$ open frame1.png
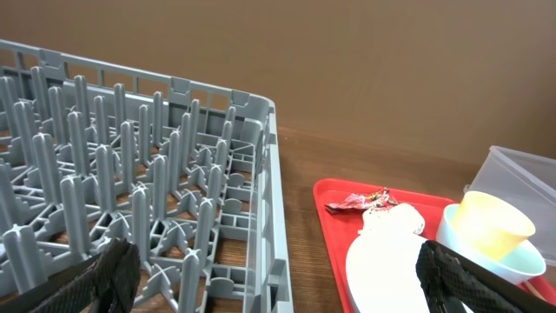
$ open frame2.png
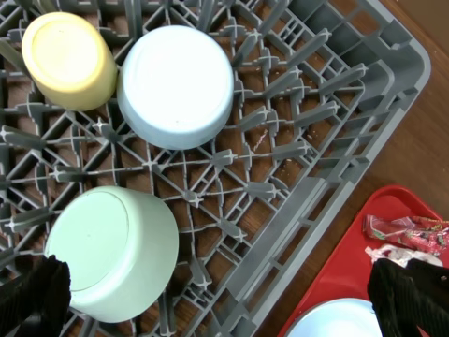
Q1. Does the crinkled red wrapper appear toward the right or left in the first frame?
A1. right

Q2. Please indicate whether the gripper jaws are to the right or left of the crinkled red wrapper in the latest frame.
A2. left

